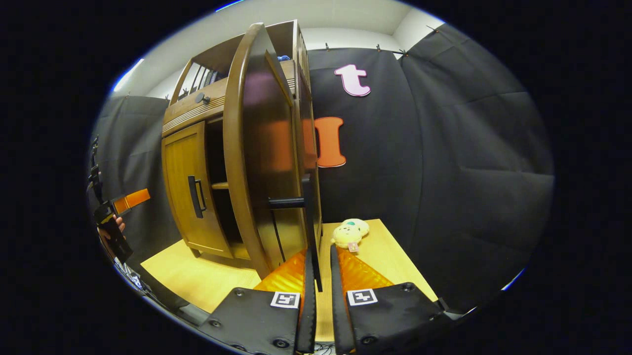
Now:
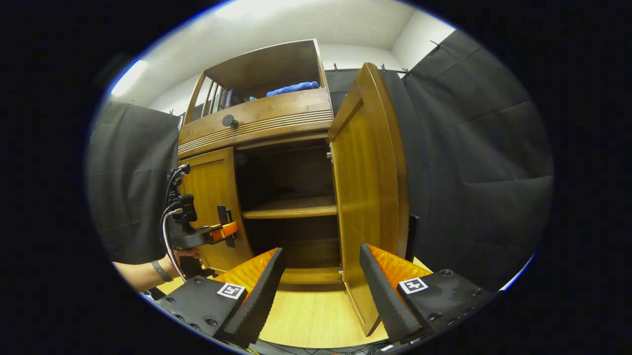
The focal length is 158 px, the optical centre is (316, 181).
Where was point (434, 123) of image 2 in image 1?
[430, 102]
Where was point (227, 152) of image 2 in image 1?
[200, 126]
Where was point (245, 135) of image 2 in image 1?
[214, 109]
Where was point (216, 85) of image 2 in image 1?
[204, 68]
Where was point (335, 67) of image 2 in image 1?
[326, 46]
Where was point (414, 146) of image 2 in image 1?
[408, 125]
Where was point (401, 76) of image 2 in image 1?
[397, 56]
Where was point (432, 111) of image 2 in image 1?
[429, 91]
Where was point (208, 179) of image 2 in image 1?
[184, 153]
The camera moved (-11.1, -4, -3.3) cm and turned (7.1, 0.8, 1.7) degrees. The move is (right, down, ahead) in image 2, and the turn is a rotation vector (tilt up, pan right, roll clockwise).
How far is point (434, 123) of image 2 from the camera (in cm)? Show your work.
Same point in image 1: (430, 102)
Lens distortion: too large to triangulate
Depth ≈ 77.4 cm
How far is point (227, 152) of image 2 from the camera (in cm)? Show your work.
Same point in image 1: (200, 126)
Lens distortion: too large to triangulate
Depth ≈ 42.5 cm
